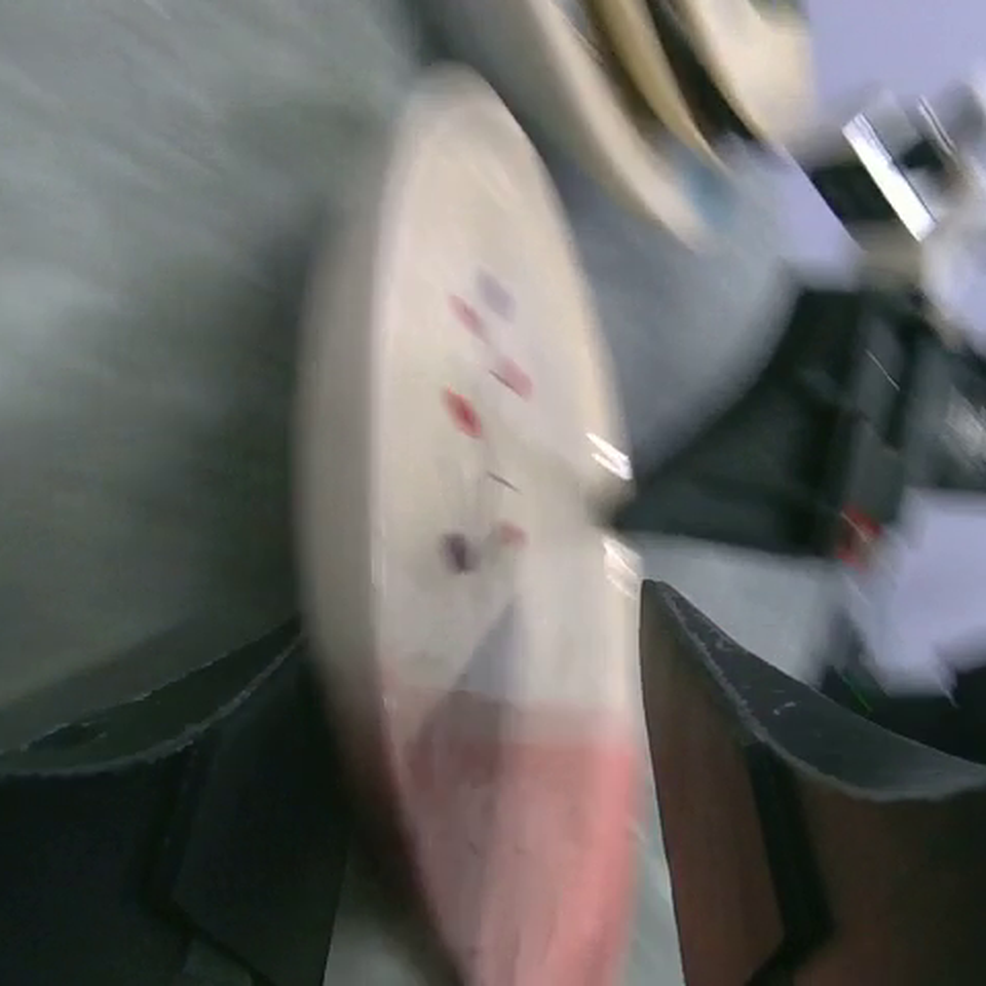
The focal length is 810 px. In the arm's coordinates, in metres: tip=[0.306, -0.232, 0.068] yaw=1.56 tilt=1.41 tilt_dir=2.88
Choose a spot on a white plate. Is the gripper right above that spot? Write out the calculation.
White plate: pixel (471, 596)
Going straight down, the gripper lands at: (300, 628)
Offset right in the picture ≈ 0.011 m
Offset up in the picture ≈ 0.005 m
Picture right, in the arm's axes = (cos(yaw), sin(yaw)) = (cos(1.56), sin(1.56)) = (0.011, 1.000)
Picture up, in the arm's axes = (-sin(yaw), cos(yaw)) = (-1.000, 0.011)
Move = offset right × picture right + offset up × picture up = 0.011 × (0.011, 1.000) + 0.005 × (-1.000, 0.011) = (-0.005, 0.011) m
Goal = tip + move = (0.306, -0.232) + (-0.005, 0.011) = (0.301, -0.221) m
Distance to move = √((-0.005)² + 0.011²) = 0.012 m
Lined up (within 0.02 m)? 0.012 < 0.02, so yes
